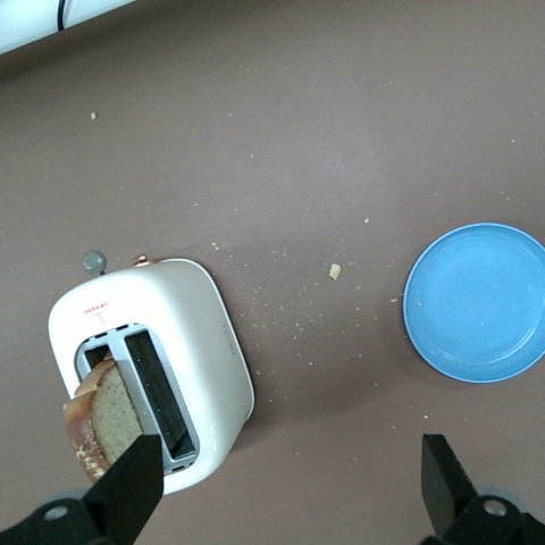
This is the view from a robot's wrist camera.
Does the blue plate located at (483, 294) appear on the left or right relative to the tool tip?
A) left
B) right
B)
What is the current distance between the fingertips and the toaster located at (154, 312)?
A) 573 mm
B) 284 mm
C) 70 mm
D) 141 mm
B)
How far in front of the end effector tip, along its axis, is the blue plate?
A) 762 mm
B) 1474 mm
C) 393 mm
C)
